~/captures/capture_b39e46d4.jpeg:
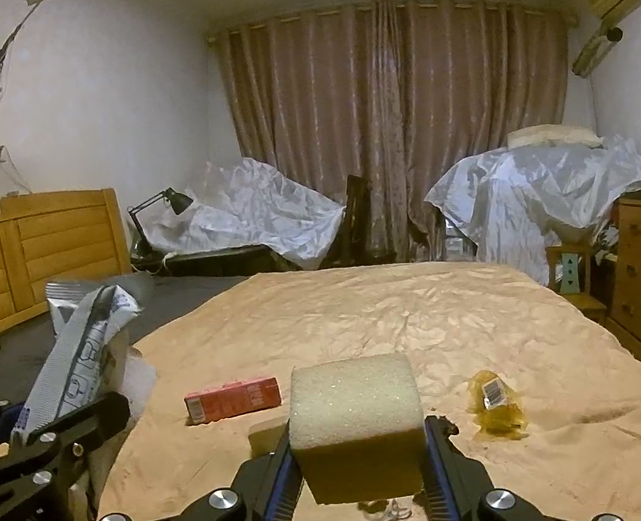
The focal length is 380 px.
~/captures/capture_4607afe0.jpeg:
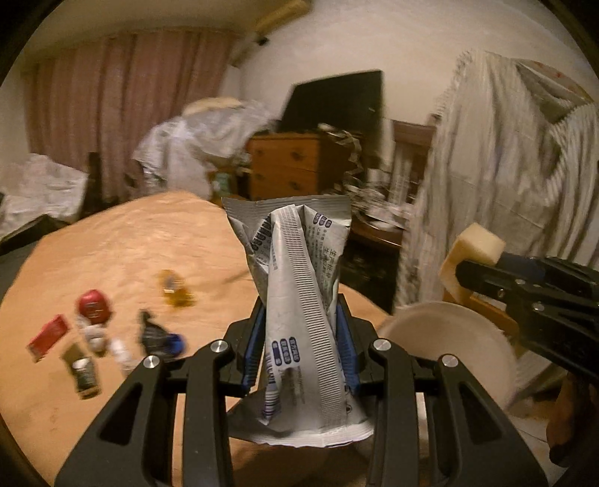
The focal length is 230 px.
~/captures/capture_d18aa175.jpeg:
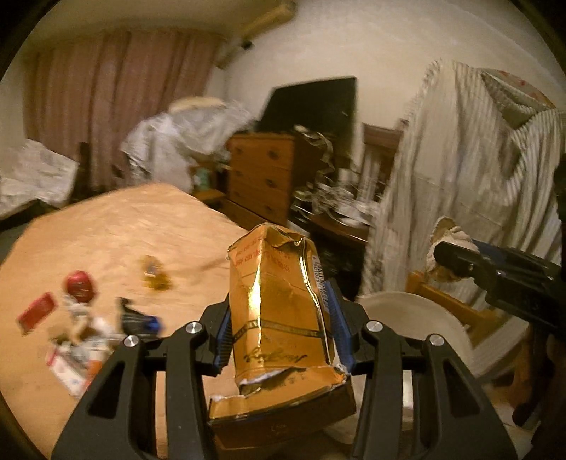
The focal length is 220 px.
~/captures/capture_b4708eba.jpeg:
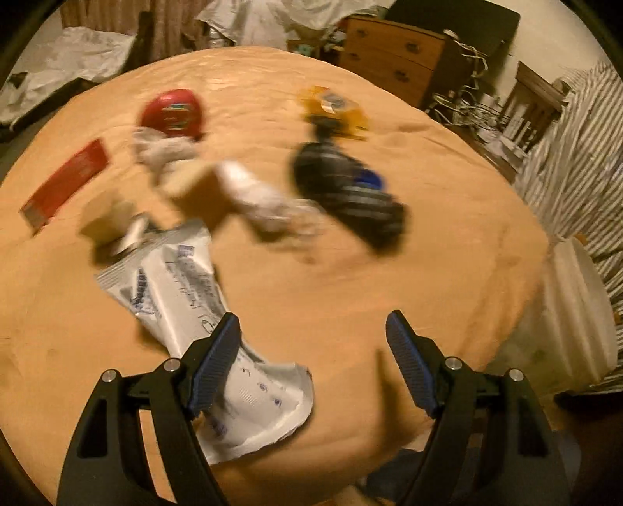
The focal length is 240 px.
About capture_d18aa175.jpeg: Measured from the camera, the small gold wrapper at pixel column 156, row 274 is 39.0 cm away.
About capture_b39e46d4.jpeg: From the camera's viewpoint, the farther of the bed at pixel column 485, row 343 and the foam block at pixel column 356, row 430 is the bed.
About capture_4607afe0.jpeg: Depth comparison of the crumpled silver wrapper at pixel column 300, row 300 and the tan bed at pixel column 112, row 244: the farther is the tan bed.
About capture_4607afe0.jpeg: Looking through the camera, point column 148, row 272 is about 48.0 cm away.
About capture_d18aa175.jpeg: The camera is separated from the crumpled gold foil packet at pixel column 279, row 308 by 8.2 cm.
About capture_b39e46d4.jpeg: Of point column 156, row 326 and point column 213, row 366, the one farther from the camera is point column 156, row 326.
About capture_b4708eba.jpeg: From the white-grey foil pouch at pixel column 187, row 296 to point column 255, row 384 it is 5.2 cm.
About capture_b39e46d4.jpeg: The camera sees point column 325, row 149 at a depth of 276.7 cm.
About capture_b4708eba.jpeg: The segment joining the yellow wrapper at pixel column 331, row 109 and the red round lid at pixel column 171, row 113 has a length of 17.5 cm.
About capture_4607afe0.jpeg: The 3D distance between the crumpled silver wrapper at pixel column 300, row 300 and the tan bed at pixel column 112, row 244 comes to 87.8 cm.
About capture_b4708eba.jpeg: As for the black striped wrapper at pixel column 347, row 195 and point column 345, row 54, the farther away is point column 345, row 54.
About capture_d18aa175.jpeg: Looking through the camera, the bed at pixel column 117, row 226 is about 64.5 cm away.
